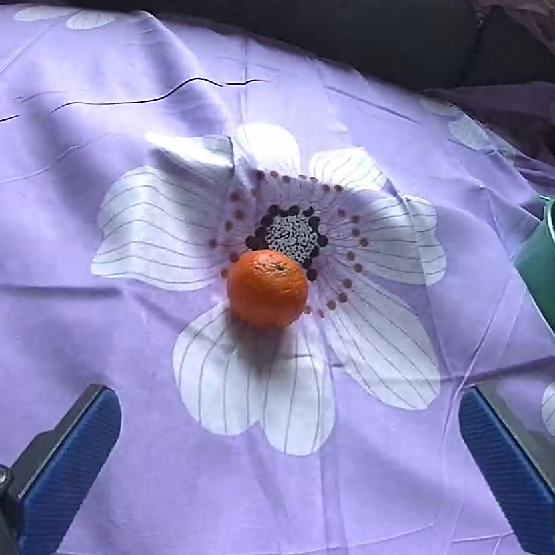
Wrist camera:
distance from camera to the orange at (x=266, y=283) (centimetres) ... 19.9
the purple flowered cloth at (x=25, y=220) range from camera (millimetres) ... 191
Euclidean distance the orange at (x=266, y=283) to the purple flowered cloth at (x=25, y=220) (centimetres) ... 14.1
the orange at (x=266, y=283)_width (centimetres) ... 4.1
